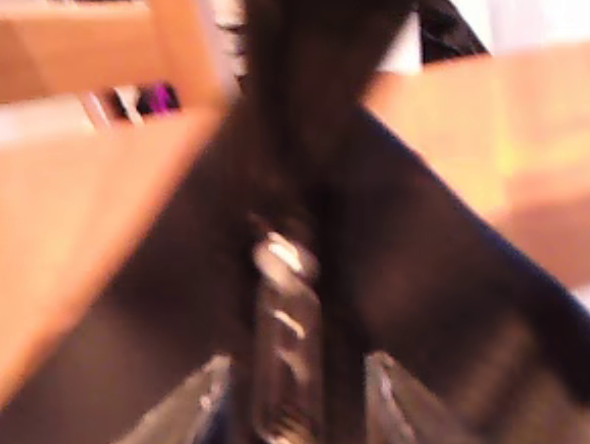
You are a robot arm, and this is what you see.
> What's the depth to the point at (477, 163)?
Depth: 37 centimeters.
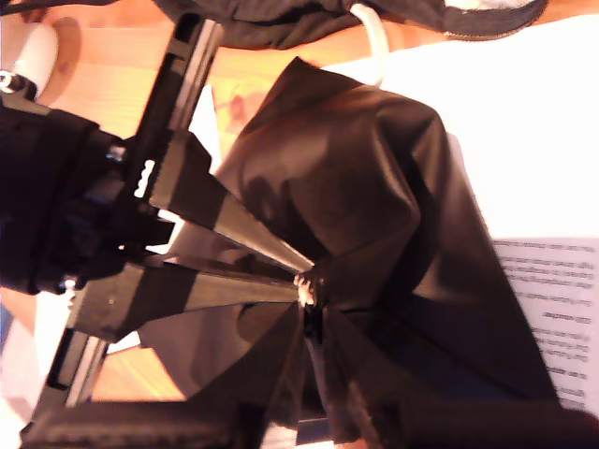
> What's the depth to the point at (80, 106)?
Depth: 52 centimeters.
